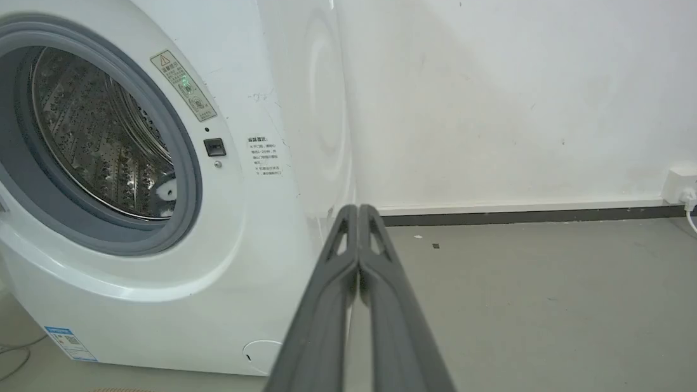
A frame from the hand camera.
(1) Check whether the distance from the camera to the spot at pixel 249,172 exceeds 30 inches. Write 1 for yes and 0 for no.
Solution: 0
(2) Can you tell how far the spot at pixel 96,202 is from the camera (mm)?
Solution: 557 millimeters
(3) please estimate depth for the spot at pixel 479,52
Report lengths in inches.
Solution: 28.9 inches
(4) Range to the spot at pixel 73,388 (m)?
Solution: 0.643 meters
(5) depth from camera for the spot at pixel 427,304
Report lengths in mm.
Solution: 731 millimeters
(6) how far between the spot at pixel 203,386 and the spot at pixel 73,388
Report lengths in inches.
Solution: 11.8 inches
